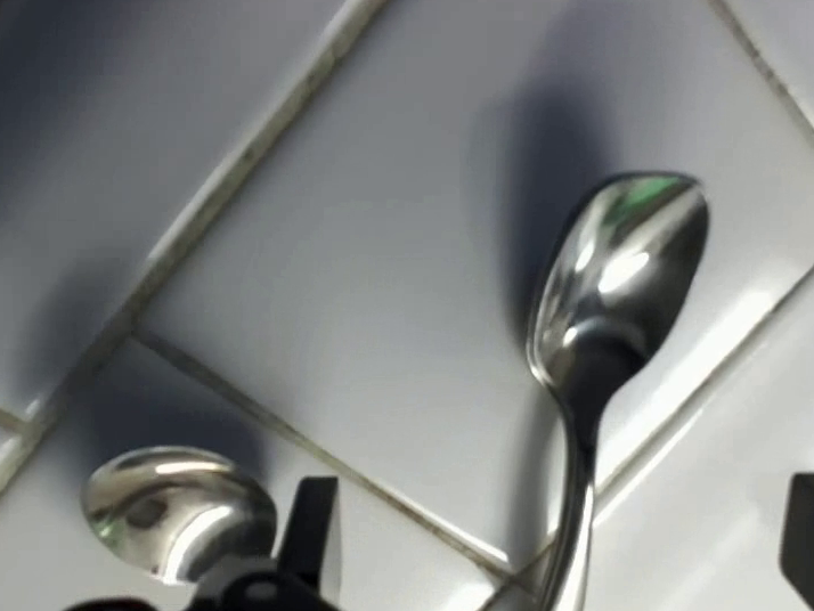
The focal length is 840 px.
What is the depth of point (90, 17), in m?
0.126
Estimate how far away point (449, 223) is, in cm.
15.4
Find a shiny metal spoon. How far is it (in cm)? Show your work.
Pixel: (179, 512)
Edges: (102, 541), (255, 482)
Apparent span = sqrt((255 - 102)^2 + (541 - 482)^2) = 164 px
True span ≈ 2.8 cm
Distance from the camera = focal length * true span / apparent span = 840 * 2.8 / 164 = 14.3 cm
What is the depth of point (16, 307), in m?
0.139
